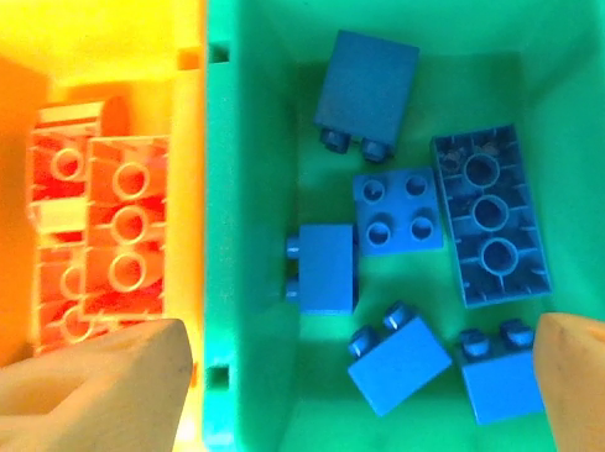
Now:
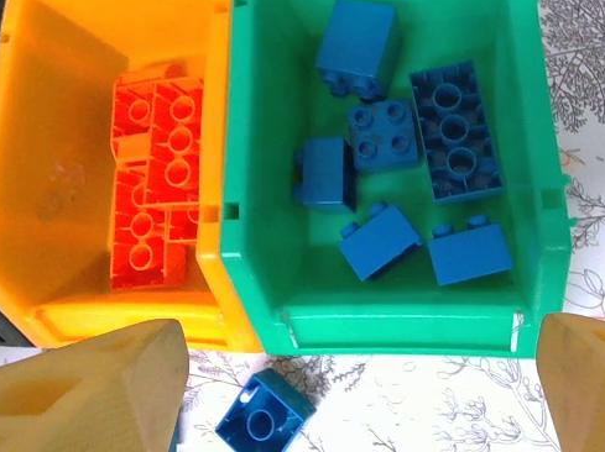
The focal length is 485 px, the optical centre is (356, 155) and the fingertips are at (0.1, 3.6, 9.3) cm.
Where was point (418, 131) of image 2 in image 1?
[445, 211]
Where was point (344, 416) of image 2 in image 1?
out of view
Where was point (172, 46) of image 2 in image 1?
[109, 65]
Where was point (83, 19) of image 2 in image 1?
out of view
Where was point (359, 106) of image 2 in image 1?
[368, 175]
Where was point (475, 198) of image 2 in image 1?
[515, 301]
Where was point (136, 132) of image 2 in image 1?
[65, 195]
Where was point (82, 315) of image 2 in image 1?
out of view
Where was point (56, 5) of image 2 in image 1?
out of view
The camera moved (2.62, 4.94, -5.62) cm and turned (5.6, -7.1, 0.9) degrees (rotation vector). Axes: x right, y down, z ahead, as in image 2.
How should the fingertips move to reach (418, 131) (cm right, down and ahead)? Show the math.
Match in image 1: (445, 211)
Lens distortion: small
Corrected for the turn = (445, 211) rotated by (-5.6, 7.1, -0.9) degrees = (512, 260)
Disparity in y = 260 − 131 = 129 px
Pixels from centre = 260 − 155 = 105 px
Depth = (focal length × move down − pixels from centre × move ahead) / disparity = (485 × 4.94 − 105 × (-5.62)) / 129 = (2395.9 − (-590.1)) / 129 = 2986 / 129 = 23.1 cm
Right of the camera = (x − centre x) × depth / focal length = (418 − 356) × 23.1 / 485 = 3.0 cm
Down from the camera = (y − centre y) × depth / focal length = (131 − 155) × 23.1 / 485 = -1.1 cm
From the fingertips = (right, down, depth) − fingertips = (3.0, -1.1, 23.1) − (0.1, 3.6, 9.3) = (2.9, -4.7, 13.8) cm
Between the fingers? no
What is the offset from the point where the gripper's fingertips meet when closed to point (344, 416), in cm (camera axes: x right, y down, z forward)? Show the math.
Match in image 1: out of view, so can't triangulate
Depth ≈ 22.7 cm
Right of the camera ≈ -0.5 cm
Down from the camera ≈ 12.4 cm
From the fingertips = (right, down, depth) − fingertips = (-0.5, 12.4, 22.7) − (0.1, 3.6, 9.3) = (-0.6, 8.8, 13.4) cm
Between the fingers? no
